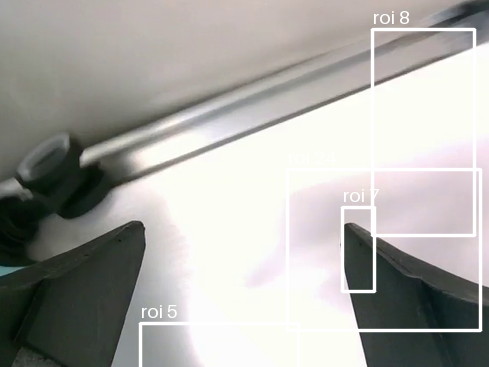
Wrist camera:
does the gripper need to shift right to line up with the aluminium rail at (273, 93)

yes

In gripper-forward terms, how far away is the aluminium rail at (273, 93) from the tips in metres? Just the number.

0.17

